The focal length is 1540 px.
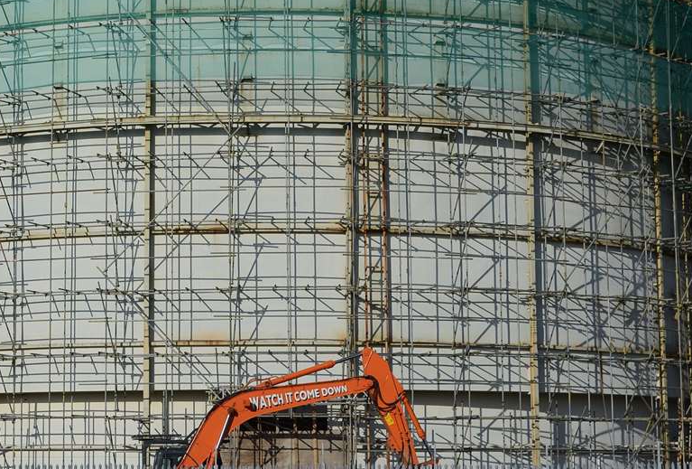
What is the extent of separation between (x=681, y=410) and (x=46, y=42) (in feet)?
55.1

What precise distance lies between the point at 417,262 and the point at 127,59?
7775 millimetres

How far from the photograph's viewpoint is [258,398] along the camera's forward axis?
2882 cm

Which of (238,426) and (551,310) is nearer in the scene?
(238,426)

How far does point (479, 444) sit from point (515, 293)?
3.33 m

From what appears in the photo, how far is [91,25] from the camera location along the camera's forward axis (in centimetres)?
3410

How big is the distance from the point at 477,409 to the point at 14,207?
1112cm

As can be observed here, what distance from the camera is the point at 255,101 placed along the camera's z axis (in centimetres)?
3353

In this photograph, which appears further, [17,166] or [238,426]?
[17,166]

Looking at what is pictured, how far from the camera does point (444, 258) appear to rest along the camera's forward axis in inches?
1325

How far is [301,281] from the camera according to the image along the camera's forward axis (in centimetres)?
3281

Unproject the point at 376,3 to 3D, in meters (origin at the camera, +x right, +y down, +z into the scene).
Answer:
(0.68, -5.13, 34.33)

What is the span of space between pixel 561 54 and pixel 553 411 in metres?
8.17

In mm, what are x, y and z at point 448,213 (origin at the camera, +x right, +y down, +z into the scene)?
(2227, -454, 33890)

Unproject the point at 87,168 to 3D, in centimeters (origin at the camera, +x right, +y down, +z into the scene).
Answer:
(-568, -144, 3356)

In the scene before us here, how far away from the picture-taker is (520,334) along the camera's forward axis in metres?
34.1

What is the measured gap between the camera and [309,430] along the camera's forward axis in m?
31.8

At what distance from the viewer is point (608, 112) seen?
119 ft

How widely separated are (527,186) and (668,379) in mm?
6180

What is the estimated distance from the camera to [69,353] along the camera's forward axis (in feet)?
108
